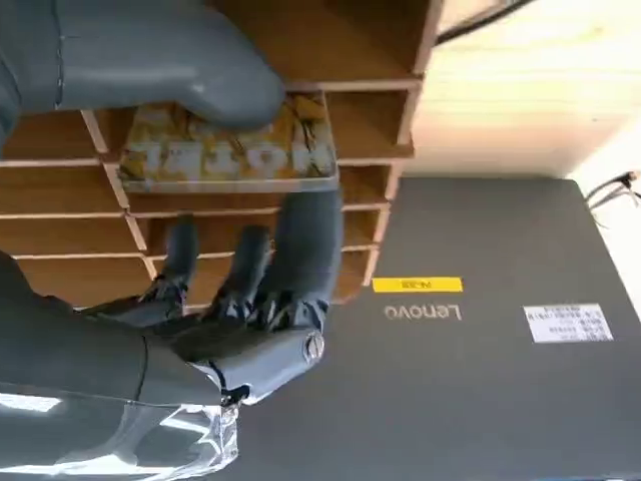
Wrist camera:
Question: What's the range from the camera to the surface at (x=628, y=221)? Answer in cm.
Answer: 50.6 cm.

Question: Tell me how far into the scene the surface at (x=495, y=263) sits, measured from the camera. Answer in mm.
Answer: It's about 376 mm away.

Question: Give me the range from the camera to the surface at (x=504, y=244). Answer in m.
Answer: Close to 0.388 m.

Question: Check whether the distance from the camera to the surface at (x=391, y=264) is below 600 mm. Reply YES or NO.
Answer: YES

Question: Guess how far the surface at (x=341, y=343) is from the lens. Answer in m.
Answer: 0.326 m.

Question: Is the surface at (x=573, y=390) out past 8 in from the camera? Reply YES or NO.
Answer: YES

